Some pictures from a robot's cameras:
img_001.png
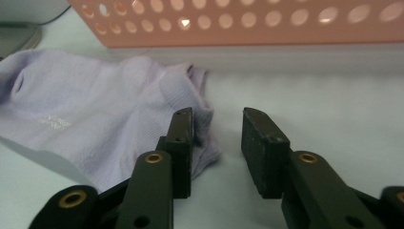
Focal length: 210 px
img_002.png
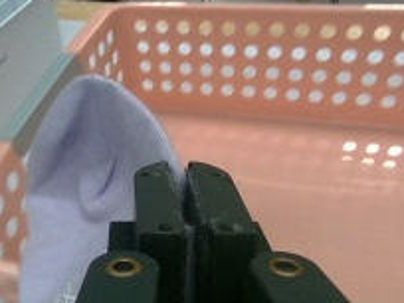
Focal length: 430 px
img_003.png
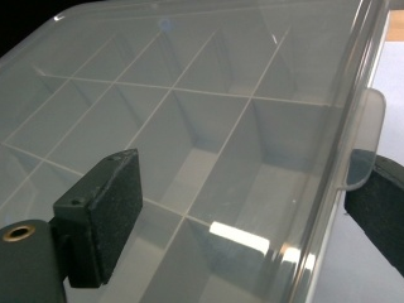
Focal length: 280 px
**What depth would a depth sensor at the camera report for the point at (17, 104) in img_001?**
15.8 cm

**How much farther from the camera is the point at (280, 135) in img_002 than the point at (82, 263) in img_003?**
24.4 cm

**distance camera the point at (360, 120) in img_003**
9.8 cm

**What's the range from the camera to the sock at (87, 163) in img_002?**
14.5 cm

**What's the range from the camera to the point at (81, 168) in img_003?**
19.2 cm

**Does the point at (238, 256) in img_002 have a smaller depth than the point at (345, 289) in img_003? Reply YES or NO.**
YES

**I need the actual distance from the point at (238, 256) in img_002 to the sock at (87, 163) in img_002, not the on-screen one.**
8.3 cm

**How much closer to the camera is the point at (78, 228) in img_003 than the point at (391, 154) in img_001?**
2.5 cm

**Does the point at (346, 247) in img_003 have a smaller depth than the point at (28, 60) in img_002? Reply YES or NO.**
YES

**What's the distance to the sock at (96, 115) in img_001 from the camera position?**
11.9 cm

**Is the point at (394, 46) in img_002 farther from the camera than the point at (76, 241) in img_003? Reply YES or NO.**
YES

